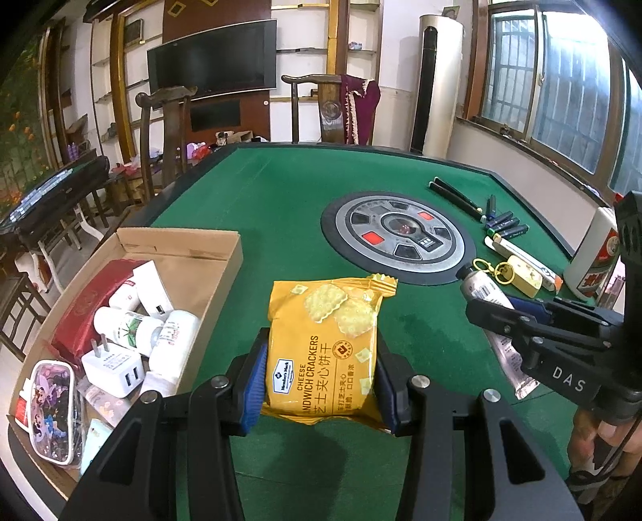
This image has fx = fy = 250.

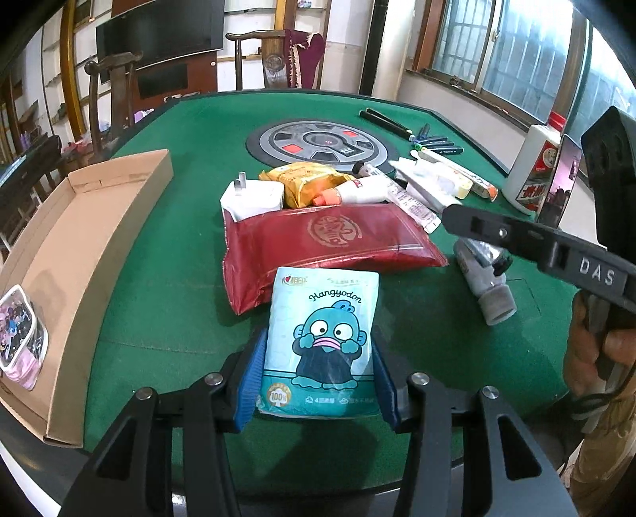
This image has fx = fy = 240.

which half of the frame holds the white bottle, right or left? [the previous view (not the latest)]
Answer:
Left.
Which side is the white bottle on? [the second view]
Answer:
Right.
